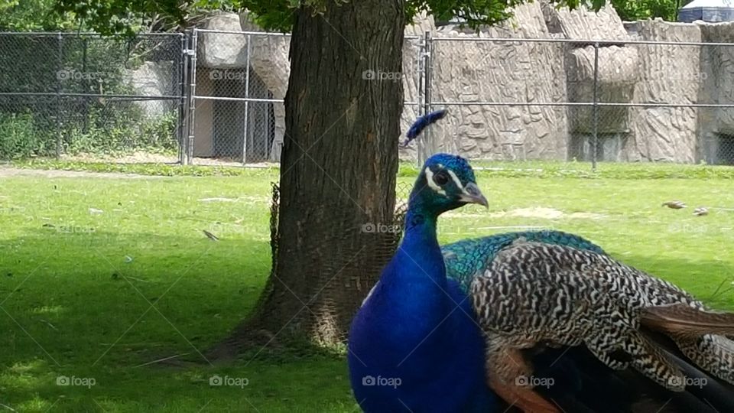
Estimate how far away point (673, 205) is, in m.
15.57
